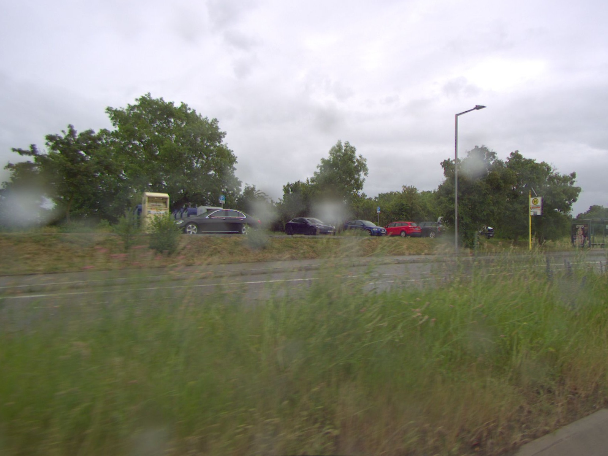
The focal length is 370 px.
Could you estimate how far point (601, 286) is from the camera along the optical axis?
18.3ft

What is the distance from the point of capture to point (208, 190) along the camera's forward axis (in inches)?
1264

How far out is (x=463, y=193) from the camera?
947 inches

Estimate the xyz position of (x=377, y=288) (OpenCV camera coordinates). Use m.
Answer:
(0.92, 0.73, 4.65)

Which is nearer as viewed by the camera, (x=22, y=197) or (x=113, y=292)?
(x=113, y=292)

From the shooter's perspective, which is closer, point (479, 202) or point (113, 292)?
point (113, 292)

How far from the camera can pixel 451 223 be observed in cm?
2433

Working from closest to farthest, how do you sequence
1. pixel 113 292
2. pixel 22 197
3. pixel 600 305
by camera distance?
pixel 600 305
pixel 113 292
pixel 22 197

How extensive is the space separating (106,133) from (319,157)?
16508 millimetres

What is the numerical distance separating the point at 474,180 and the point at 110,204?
24687 millimetres

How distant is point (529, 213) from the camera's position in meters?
26.5

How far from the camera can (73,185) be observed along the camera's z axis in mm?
18105

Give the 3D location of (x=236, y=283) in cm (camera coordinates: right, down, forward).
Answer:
(-67, 53, 374)

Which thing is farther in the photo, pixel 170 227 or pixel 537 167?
pixel 537 167

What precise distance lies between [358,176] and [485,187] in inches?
395

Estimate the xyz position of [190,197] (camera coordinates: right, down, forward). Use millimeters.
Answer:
(-9551, -2443, 31785)

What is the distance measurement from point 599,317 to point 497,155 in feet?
88.7

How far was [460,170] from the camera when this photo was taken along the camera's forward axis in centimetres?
2425

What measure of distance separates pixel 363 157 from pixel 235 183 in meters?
10.5

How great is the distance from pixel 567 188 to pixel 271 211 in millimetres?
24029

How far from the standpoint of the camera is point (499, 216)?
28.5 m

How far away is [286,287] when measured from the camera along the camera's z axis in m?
3.59

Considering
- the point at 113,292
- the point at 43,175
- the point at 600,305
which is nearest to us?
the point at 600,305
